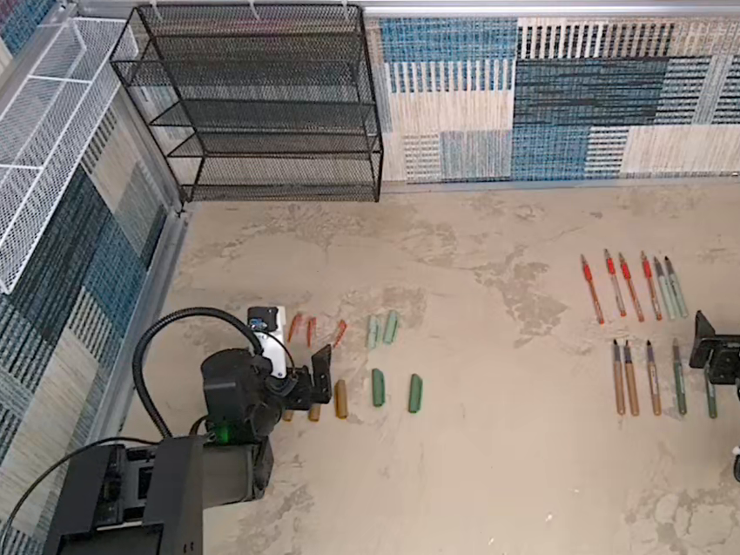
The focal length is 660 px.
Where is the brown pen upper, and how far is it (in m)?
(654, 384), 0.961 m
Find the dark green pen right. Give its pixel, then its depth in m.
(678, 371), 0.976 m
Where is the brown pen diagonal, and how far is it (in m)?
(618, 362), 0.990 m
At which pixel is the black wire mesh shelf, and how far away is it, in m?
(245, 102), 1.111 m
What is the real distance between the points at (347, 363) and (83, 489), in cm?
52.8
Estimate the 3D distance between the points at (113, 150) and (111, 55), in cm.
25.2
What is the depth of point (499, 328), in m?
1.031
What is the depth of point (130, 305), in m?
1.116
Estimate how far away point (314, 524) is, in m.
0.856
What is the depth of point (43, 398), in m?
0.881
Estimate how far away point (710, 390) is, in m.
0.953
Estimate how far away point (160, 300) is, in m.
1.095
